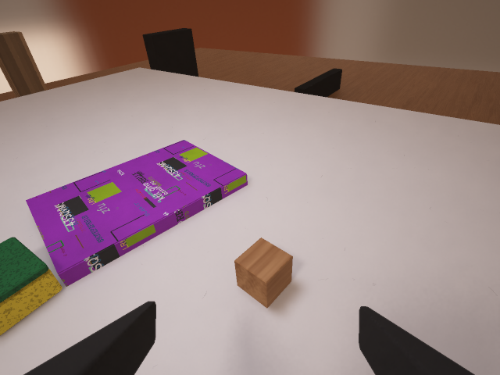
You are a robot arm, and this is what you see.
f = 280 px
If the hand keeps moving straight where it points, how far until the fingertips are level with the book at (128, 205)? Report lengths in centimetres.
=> 16.8cm.
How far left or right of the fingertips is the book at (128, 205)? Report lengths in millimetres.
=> 132mm left.
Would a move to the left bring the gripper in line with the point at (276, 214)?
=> No.
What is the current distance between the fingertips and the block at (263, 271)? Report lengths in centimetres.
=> 7.9cm.
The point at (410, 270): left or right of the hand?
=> Right.
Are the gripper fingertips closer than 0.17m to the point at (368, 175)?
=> No.
